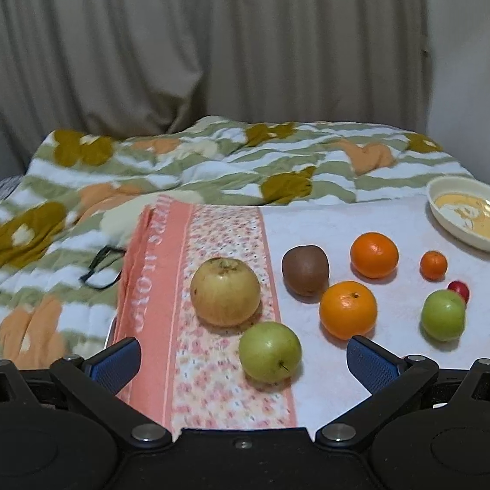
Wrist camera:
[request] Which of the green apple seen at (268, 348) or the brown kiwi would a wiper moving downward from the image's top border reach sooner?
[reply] the brown kiwi
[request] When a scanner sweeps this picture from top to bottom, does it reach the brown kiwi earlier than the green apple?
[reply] yes
